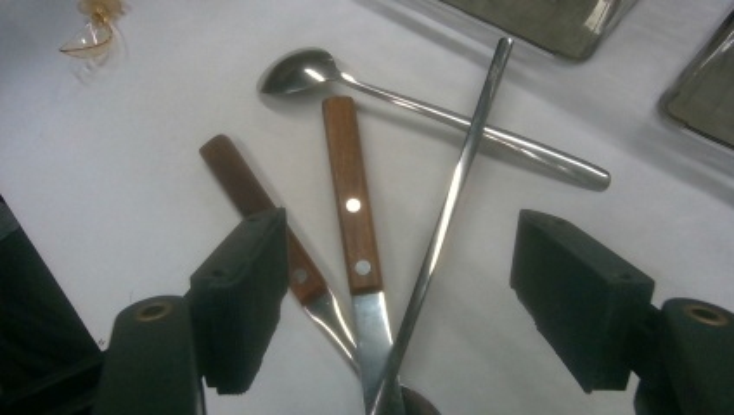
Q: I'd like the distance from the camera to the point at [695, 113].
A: 0.160 m
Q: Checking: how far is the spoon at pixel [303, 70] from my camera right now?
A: 0.196 m
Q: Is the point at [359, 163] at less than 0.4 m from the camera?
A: Yes
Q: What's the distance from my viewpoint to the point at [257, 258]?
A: 0.077 m
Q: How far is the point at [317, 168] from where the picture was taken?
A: 0.183 m
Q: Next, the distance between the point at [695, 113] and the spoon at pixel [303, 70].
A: 0.180 m
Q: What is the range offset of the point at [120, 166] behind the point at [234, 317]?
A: 0.136 m
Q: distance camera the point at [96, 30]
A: 0.251 m
